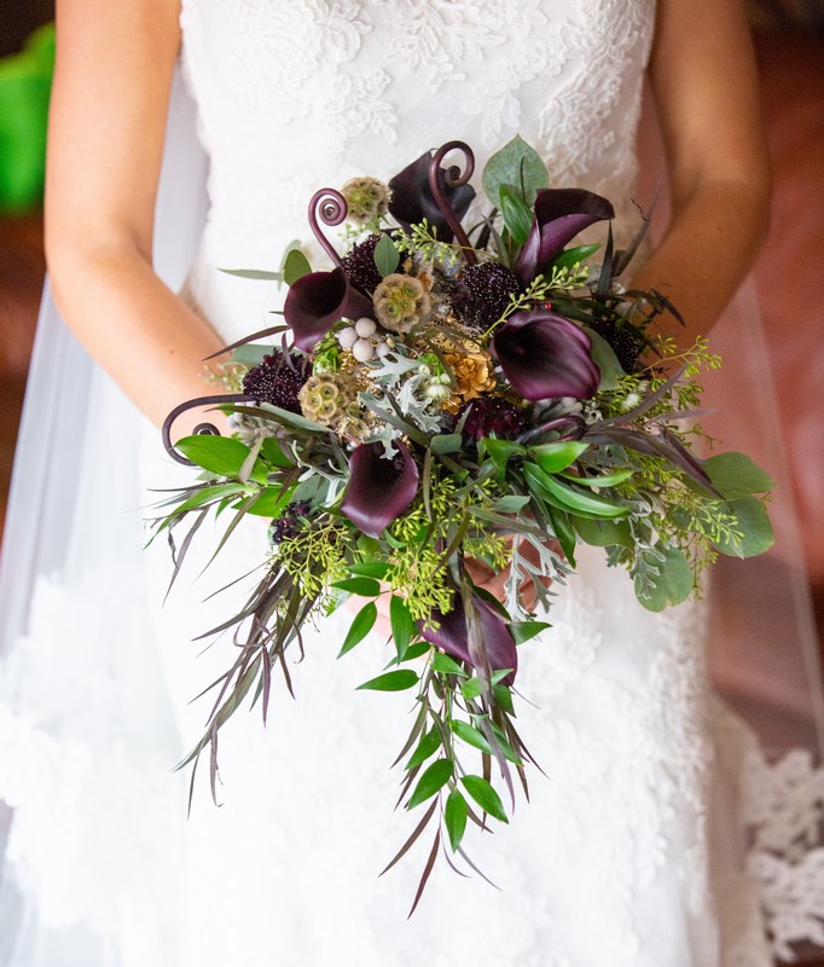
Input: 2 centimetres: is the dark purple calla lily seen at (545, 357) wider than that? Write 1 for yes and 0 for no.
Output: 1
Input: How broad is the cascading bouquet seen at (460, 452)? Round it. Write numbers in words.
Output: forty-two centimetres
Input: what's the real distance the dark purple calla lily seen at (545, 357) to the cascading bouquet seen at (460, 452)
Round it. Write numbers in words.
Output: nine centimetres
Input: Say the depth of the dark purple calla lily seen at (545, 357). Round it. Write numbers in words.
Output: ninety-three centimetres
